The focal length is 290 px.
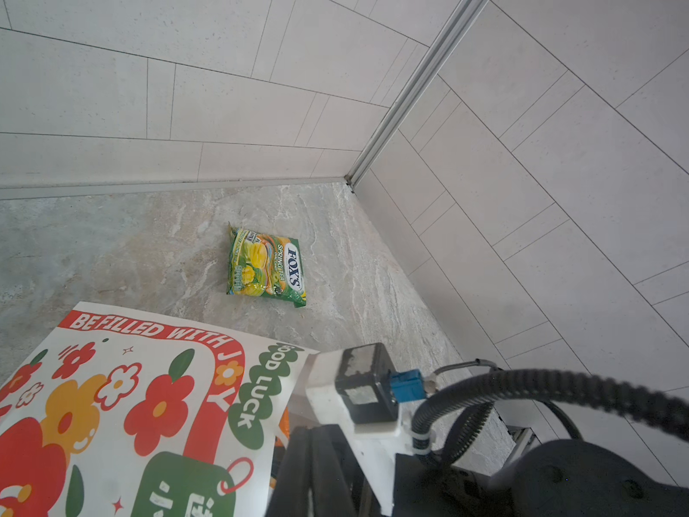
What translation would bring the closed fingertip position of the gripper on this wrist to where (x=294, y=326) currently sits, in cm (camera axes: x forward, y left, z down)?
(41.0, 7.8, 5.9)

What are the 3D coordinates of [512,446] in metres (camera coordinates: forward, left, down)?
(0.633, -0.344, 0.366)

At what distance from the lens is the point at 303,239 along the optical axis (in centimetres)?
62.9

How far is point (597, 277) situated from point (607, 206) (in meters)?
0.117

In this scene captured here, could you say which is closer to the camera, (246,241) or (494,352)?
(246,241)

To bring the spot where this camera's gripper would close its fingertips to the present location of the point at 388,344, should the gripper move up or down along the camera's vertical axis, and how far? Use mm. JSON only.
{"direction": "down", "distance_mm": 110}

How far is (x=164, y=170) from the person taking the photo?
1.668ft

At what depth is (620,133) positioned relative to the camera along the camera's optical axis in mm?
544

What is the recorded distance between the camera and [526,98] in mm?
610

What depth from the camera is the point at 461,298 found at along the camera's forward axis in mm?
747

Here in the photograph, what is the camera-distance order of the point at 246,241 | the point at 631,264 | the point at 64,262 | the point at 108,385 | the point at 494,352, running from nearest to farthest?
1. the point at 108,385
2. the point at 64,262
3. the point at 246,241
4. the point at 631,264
5. the point at 494,352

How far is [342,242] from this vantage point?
0.693m

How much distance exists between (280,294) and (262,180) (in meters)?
0.283

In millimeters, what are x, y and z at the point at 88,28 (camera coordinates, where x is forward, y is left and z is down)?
(315, 302, -254)

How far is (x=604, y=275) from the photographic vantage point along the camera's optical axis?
1.904 feet

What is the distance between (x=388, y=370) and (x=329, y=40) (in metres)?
0.538

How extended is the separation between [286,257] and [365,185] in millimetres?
413

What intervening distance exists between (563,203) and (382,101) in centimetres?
42.1

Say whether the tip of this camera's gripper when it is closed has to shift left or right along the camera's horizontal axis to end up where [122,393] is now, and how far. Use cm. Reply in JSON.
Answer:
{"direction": "left", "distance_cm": 14.6}

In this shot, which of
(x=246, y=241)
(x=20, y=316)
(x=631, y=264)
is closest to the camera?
(x=20, y=316)

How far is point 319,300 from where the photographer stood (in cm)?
56.4

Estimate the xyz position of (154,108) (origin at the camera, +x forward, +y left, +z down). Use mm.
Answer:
(422, 296, -217)

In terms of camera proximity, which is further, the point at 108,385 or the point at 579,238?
the point at 579,238

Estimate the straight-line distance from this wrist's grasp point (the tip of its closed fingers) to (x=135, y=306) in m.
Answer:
0.402

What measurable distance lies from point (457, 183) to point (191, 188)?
1.902 feet

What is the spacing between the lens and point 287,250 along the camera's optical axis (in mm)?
563

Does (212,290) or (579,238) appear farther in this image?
(579,238)
